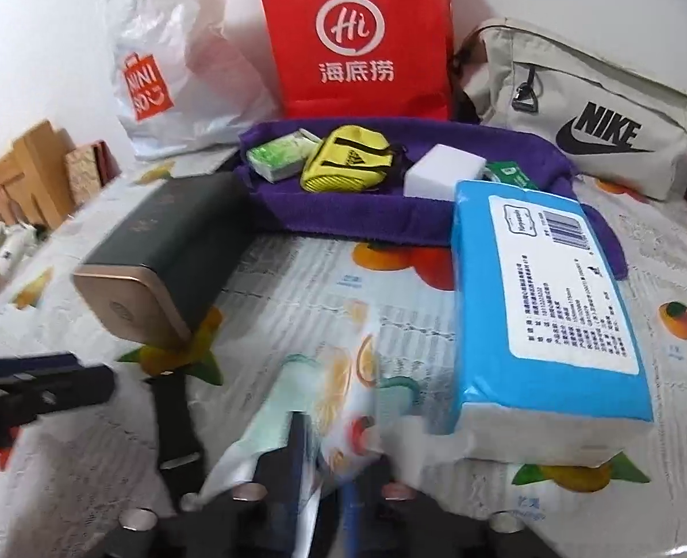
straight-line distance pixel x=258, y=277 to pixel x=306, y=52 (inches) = 13.3
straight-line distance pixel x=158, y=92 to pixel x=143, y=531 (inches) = 19.8
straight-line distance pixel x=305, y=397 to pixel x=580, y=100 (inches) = 17.1
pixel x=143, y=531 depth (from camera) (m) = 0.051
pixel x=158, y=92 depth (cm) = 38.7
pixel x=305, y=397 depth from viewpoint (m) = 0.156
